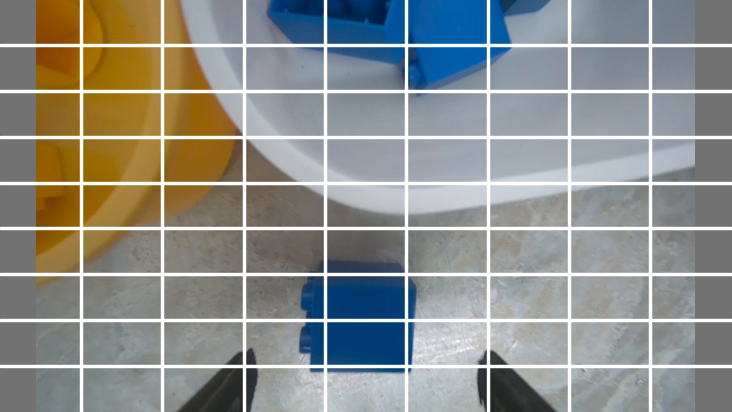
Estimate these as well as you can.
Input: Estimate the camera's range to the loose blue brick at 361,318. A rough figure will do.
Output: 10 cm
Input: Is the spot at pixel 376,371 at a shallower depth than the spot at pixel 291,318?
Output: Yep
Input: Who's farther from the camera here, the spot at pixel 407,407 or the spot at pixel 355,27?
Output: The spot at pixel 407,407
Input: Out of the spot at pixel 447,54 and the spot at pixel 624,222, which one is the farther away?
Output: The spot at pixel 624,222
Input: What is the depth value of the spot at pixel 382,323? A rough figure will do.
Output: 10 cm
